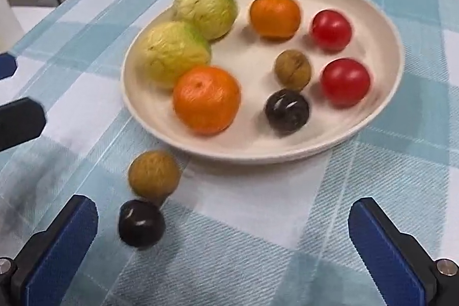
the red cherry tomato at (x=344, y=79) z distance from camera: 179mm
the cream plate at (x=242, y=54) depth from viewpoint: 247mm
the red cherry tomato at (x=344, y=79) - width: 30mm
